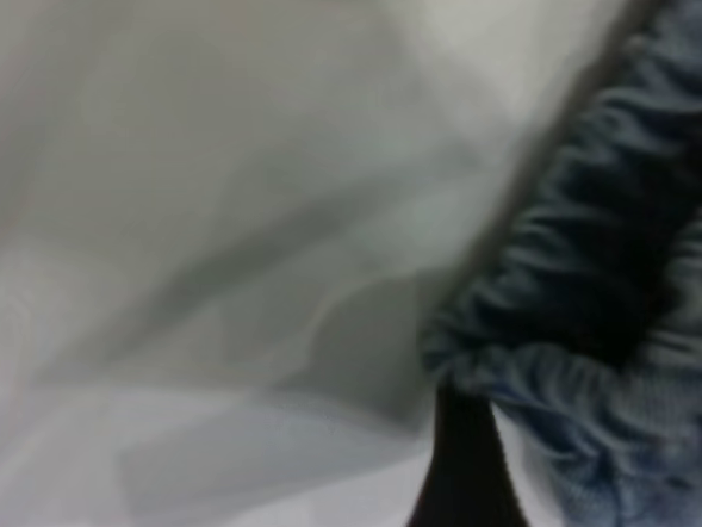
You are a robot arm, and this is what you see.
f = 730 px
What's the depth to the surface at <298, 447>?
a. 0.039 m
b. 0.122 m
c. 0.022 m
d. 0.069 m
b. 0.122 m
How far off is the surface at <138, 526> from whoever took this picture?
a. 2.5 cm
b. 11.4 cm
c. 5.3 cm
b. 11.4 cm
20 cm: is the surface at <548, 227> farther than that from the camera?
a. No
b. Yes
a. No
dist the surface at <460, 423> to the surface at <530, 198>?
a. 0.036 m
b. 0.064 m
a. 0.036 m
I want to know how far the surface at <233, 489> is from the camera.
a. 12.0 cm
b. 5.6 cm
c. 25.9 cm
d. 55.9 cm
a. 12.0 cm
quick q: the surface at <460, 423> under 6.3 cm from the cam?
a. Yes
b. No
b. No
